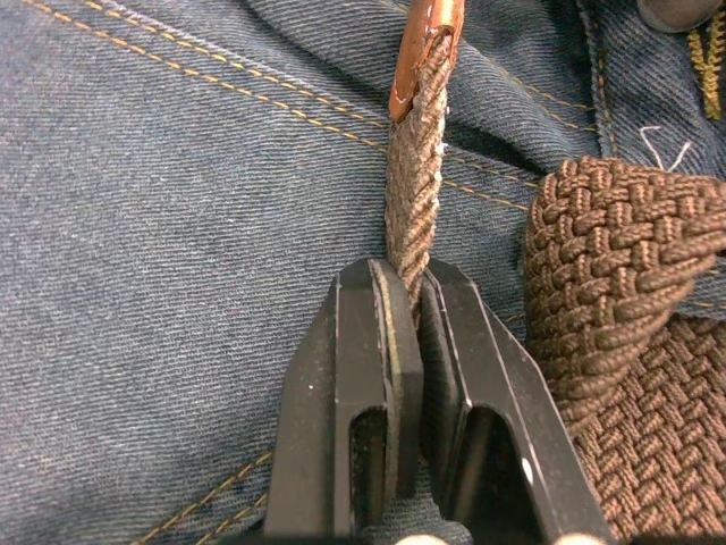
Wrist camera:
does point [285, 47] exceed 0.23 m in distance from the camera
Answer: no
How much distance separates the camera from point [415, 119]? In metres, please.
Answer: 0.079 m
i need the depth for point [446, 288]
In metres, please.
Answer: 0.073 m
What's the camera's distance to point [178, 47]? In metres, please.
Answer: 0.101 m
